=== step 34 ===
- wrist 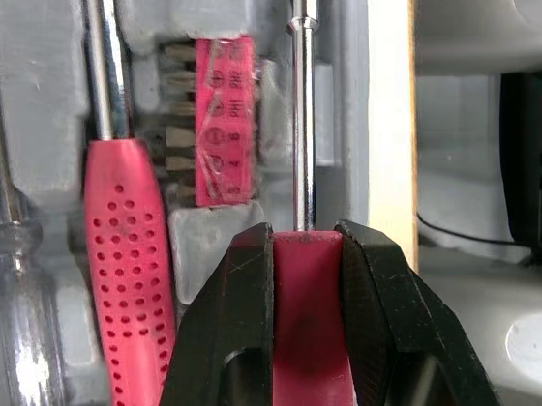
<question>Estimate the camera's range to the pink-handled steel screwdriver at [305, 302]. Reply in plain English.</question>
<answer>Its depth is about 83 mm.</answer>
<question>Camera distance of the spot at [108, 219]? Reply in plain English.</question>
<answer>It's about 106 mm away.</answer>
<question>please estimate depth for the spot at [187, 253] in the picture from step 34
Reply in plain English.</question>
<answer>114 mm from the camera.</answer>
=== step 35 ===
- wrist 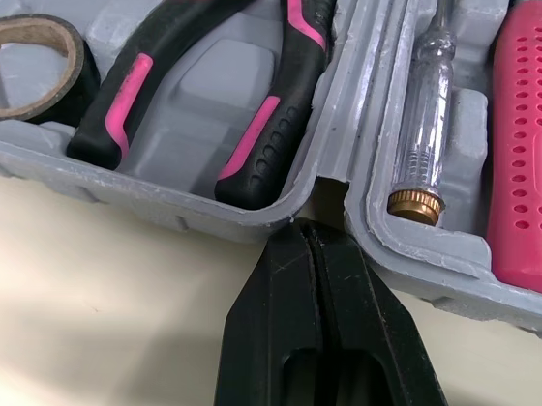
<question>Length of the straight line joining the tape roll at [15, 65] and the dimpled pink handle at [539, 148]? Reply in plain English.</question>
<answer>Straight line: 145 mm.</answer>
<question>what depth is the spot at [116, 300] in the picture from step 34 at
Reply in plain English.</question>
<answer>That's 110 mm.</answer>
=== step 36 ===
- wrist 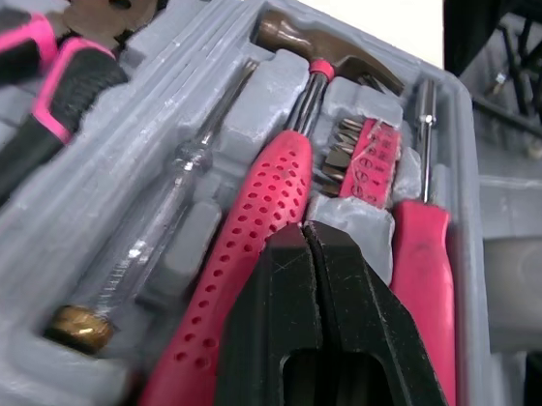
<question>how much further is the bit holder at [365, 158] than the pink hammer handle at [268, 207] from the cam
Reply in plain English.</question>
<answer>Close to 34 mm.</answer>
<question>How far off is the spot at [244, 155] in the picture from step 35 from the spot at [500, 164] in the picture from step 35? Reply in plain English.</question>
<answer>66 mm</answer>
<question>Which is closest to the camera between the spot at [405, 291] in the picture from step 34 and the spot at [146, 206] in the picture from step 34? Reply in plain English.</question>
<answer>The spot at [405, 291] in the picture from step 34, it seems.</answer>
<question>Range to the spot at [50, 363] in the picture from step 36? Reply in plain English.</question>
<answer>Its depth is about 81 mm.</answer>
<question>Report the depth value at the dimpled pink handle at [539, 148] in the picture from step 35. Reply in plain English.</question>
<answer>The dimpled pink handle at [539, 148] in the picture from step 35 sits about 94 mm away.</answer>
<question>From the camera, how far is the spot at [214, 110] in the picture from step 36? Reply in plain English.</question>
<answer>Depth: 146 mm.</answer>
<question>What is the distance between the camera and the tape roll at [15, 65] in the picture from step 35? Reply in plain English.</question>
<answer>Close to 110 mm.</answer>
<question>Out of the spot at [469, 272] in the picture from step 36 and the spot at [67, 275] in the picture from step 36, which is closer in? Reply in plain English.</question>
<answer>The spot at [67, 275] in the picture from step 36 is nearer.</answer>
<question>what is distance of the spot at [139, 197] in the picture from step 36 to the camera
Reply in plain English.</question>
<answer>Looks like 116 mm.</answer>
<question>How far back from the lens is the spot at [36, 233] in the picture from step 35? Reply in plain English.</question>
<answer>About 103 mm.</answer>
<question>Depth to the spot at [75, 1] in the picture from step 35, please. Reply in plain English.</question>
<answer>Approximately 126 mm.</answer>
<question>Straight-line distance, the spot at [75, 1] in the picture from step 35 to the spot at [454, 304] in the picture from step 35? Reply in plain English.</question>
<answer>Roughly 145 mm.</answer>
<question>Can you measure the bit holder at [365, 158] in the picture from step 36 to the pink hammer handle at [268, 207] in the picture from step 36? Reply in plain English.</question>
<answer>About 55 mm, straight-line.</answer>
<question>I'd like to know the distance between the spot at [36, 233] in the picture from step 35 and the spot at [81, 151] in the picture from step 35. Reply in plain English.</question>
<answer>approx 29 mm</answer>
